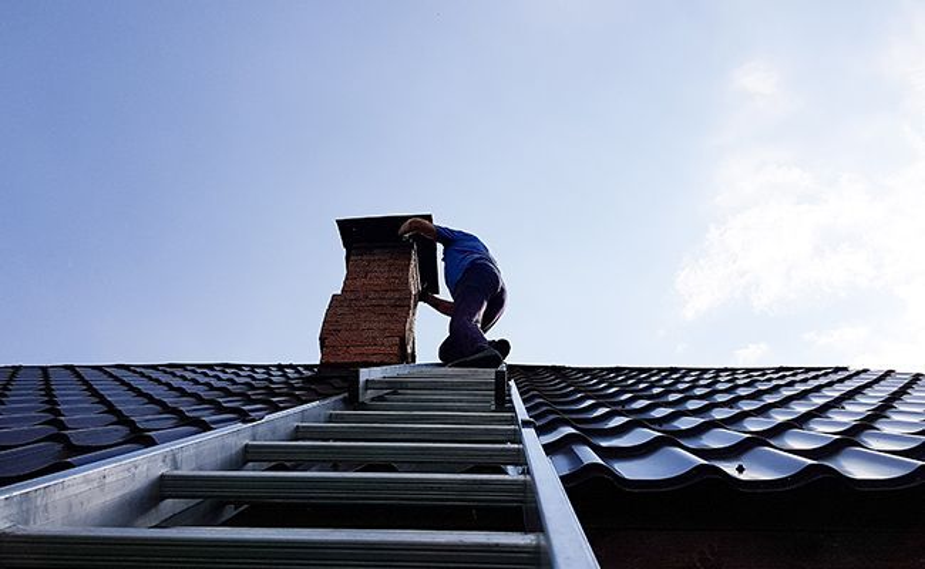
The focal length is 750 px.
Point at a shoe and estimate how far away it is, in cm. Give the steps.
Position in the image: (480, 360)
Opposite edges: (447, 364), (503, 357)
Span in the image = sqrt((503 - 447)^2 + (364 - 357)^2) = 56 px
Real span: about 34.9 cm
Depth = focal length * real span / span in the image = 750 * 34.9 / 56 = 467.4 cm
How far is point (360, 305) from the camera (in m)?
5.571
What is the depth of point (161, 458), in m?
2.212
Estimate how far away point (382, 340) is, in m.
5.381
